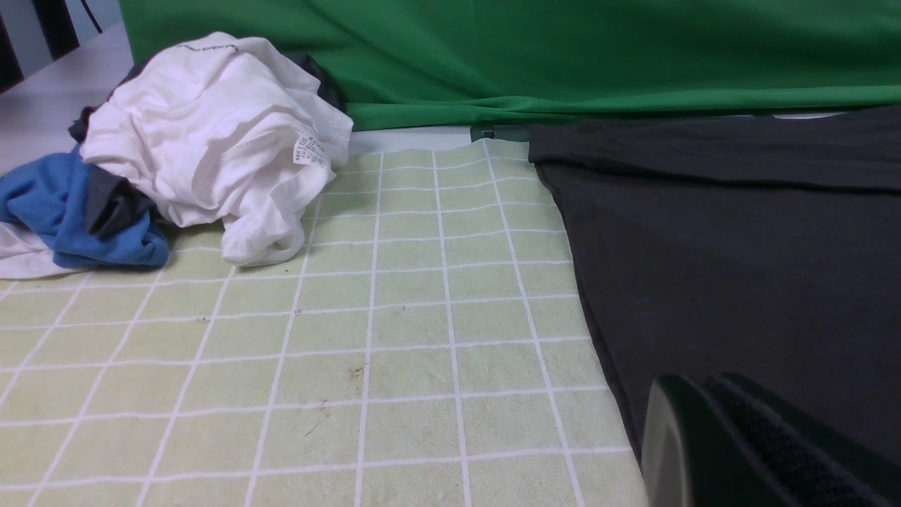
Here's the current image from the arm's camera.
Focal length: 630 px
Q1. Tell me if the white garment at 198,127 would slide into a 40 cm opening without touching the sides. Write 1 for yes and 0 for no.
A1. 1

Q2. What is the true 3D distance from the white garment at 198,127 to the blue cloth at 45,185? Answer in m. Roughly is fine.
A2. approximately 0.11 m

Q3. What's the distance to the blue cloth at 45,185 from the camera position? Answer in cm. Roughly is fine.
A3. approximately 44 cm

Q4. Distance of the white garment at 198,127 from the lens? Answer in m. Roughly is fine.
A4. approximately 0.45 m

